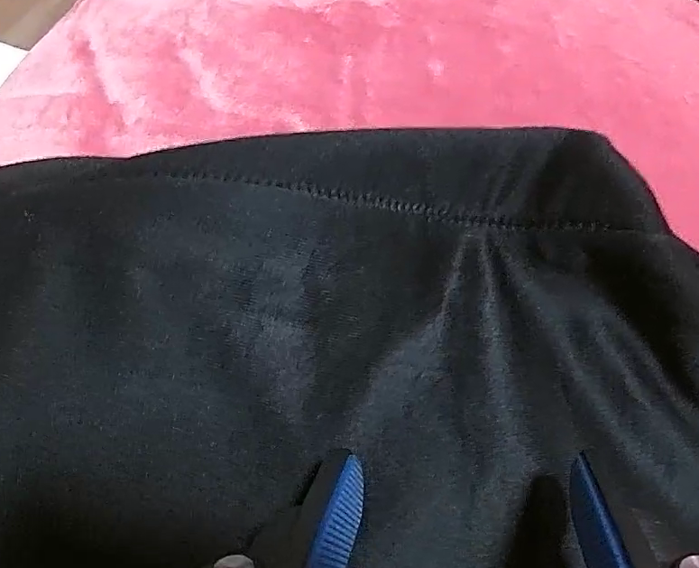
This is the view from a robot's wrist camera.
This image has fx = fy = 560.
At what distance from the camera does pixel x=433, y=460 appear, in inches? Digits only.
4.8
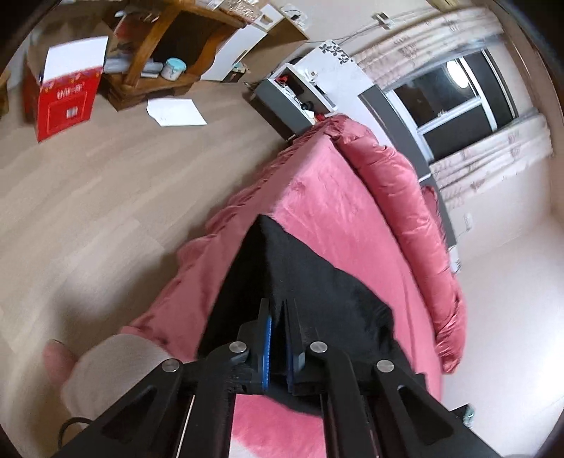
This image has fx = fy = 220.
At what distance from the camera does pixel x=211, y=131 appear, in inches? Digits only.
39.1
